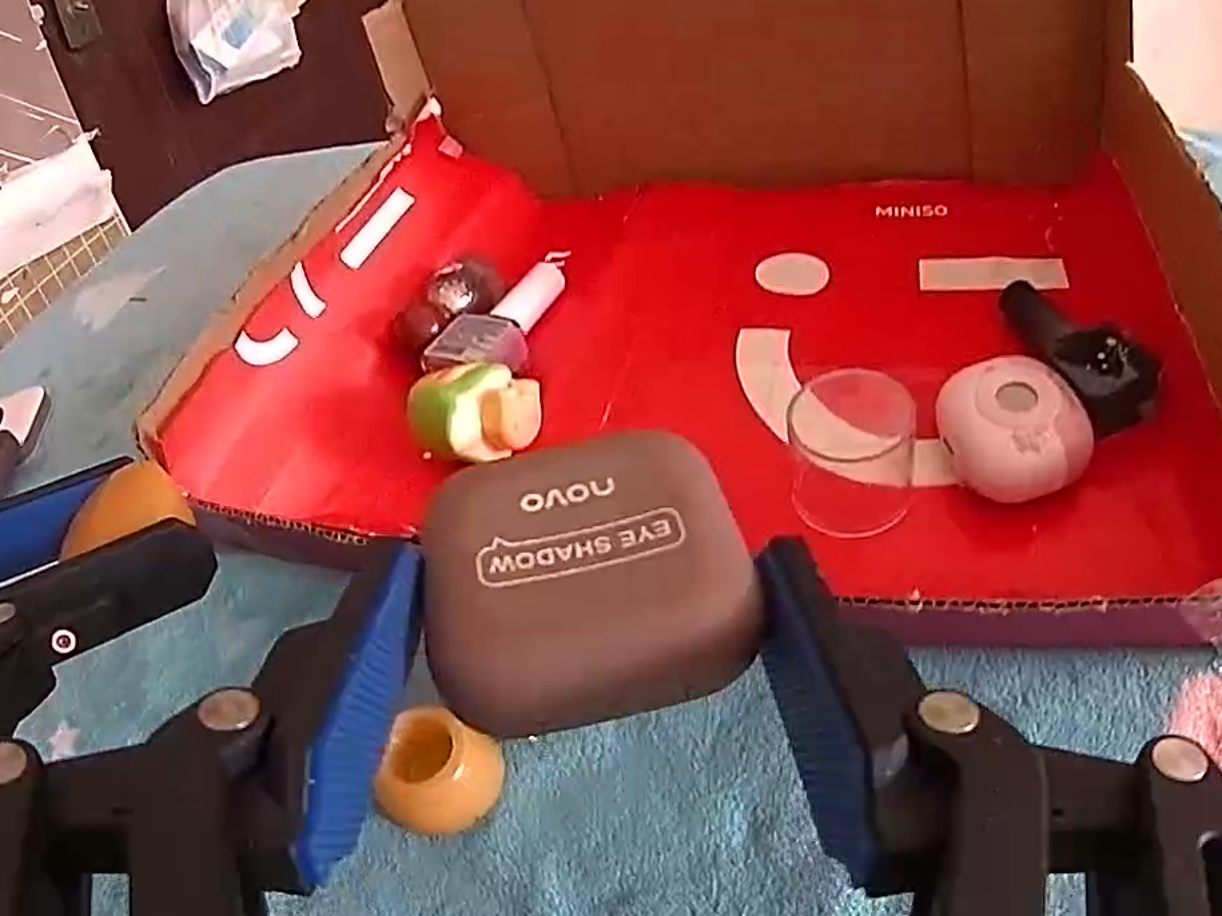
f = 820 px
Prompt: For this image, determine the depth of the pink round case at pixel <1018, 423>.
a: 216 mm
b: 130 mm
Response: a

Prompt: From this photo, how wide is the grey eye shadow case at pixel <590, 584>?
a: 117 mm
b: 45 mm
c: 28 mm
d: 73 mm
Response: b

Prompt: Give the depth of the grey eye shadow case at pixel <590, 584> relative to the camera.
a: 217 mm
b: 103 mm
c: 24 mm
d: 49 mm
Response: b

